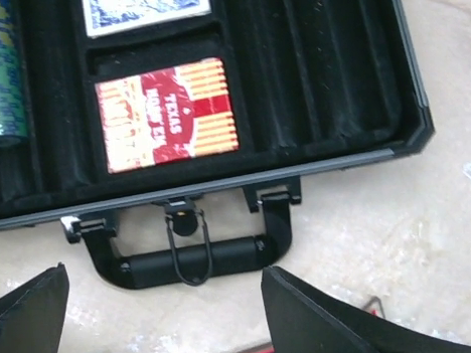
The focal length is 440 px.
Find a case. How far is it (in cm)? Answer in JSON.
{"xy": [304, 27], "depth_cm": 31.1}
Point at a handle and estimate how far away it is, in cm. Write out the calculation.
Position in the image: (191, 263)
Endpoints: (96, 267), (290, 228)
Size in pixels = sqrt((290 - 96)^2 + (267 - 228)^2) = 198 px
Real size ≈ 13.4 cm
Distance from the camera = focal length * real size / size in pixels = 440 * 13.4 / 198 = 29.8 cm
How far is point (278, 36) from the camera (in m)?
0.312
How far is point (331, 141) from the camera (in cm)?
27.4
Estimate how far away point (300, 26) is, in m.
0.308
